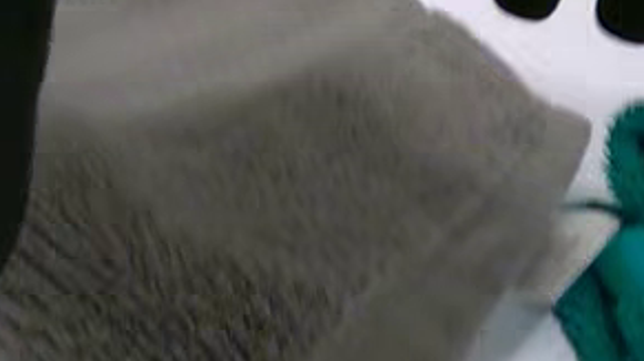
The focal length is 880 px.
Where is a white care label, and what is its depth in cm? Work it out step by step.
Pixel: (583, 231)
Edges: (532, 304), (596, 208)
Size in the image = sqrt((596 - 532)**2 + (304 - 208)**2) = 115 px
Real size ~ 3.2 cm
Depth = focal length * real size / size in the image = 880 * 3.2 / 115 = 24.5 cm
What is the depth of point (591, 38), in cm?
37.0
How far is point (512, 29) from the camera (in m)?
0.327
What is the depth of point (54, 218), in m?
0.162
